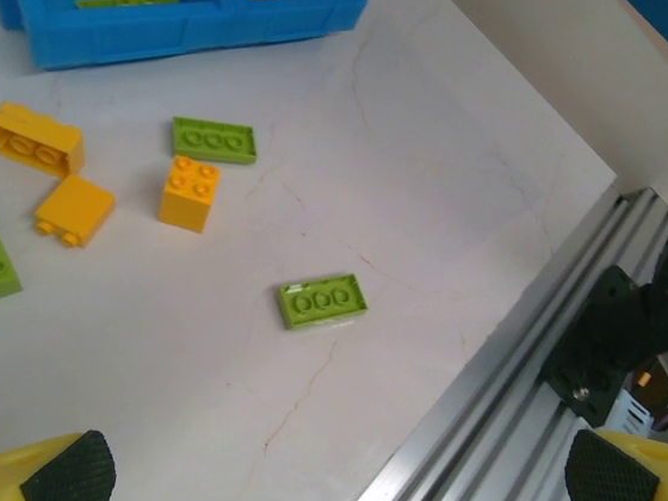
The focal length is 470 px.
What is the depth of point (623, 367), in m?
0.439
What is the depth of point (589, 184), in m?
0.591
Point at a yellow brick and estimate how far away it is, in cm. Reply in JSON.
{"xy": [28, 137], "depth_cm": 28.8}
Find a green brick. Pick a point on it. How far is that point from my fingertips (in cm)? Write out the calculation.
Where the fingertips would meet: pixel (337, 455), depth ≈ 9.4 cm
Green brick: pixel (198, 138), depth ≈ 36.4 cm
Forward = object depth − fingertip depth = 36.4 − 9.4 = 27.0 cm
Right of the fingertips ≈ -10.4 cm
Down from the fingertips ≈ -14.5 cm
Straight-line distance = √(forward² + right² + down²) = √(27.0² + (-10.4)² + (-14.5)²) = 32.4 cm
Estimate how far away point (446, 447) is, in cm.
34.9
